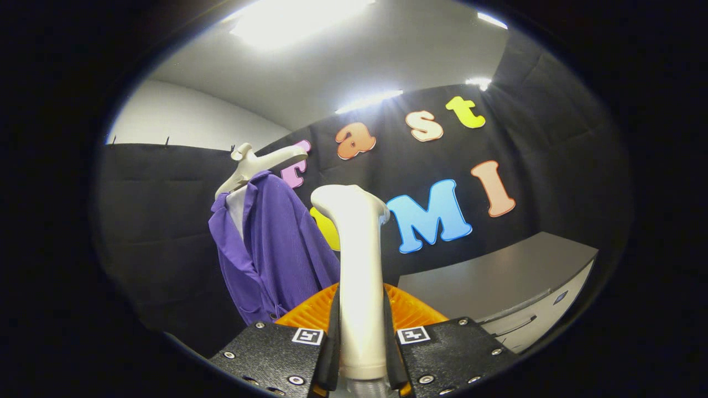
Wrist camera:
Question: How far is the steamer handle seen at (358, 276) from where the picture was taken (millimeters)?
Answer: I'd estimate 115 millimeters.

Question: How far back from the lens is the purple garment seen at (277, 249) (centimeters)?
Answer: Maybe 33.3 centimeters.

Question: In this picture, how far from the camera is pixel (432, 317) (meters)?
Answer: Around 0.079 meters.

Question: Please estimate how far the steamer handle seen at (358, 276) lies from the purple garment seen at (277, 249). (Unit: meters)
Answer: roughly 0.278 meters

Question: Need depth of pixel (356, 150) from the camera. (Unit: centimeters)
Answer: It's about 91.2 centimeters away.

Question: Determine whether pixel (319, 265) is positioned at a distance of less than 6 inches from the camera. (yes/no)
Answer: No

